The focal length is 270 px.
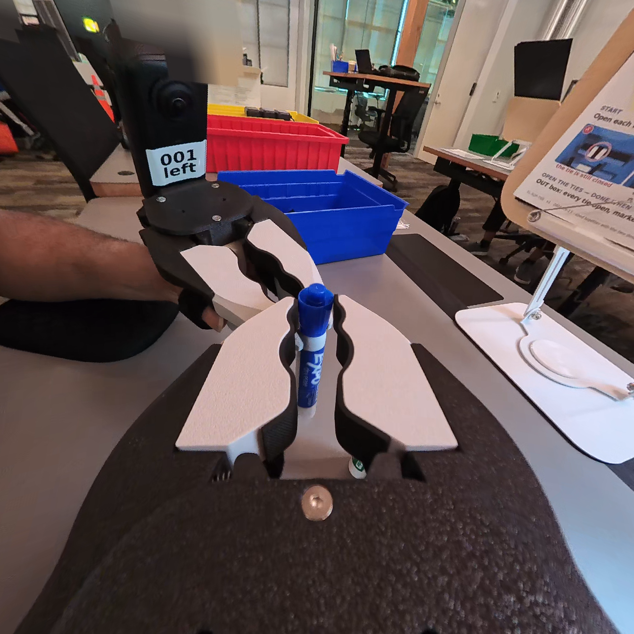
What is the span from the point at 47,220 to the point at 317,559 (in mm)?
405

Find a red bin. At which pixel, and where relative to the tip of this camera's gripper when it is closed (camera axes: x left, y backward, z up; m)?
[274, 144], offset (0.114, -0.574, 0.458)

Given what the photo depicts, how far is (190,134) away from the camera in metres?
0.166

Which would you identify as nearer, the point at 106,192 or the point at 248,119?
the point at 106,192

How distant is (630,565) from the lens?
199 millimetres

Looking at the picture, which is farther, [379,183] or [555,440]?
[379,183]

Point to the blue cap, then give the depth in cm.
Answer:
(314,308), 13.1 cm

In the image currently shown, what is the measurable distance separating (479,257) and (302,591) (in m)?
2.705

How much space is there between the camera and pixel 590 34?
3226 millimetres

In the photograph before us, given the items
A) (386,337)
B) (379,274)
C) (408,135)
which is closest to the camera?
(386,337)

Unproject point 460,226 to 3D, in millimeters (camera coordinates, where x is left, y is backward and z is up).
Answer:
(-1514, -2806, 953)

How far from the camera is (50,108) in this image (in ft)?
2.484

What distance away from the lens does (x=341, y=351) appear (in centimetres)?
10.2

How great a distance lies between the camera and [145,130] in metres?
0.148

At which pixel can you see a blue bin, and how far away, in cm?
[343,219], 42.2 cm

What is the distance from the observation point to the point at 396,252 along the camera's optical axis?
1.792 ft

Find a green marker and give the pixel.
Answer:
[357,465]

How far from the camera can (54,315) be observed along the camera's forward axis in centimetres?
29.9

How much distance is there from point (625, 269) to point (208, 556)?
353 millimetres

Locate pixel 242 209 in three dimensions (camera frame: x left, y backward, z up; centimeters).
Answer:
(5.3, -18.8, 7.6)

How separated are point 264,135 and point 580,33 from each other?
5.276m
